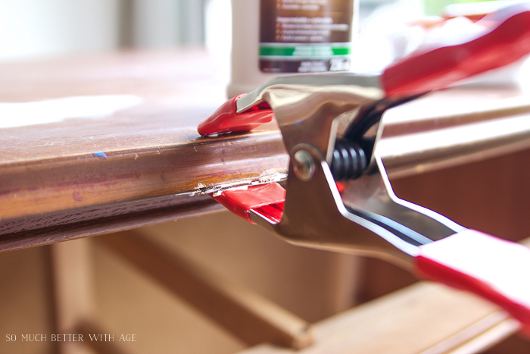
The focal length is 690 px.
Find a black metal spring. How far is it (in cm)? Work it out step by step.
Position in the image: (347, 161)
Endpoints: (346, 179), (349, 141)
Size in the image = √((349 − 346)² + (179 − 141)²) = 38 px
Physical size ≈ 1.3 cm
Depth = focal length × physical size ÷ size in the image = 690 × 1.3 ÷ 38 = 23.6 cm
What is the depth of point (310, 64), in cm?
33.3
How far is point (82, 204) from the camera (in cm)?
22.3
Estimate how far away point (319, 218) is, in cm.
23.0
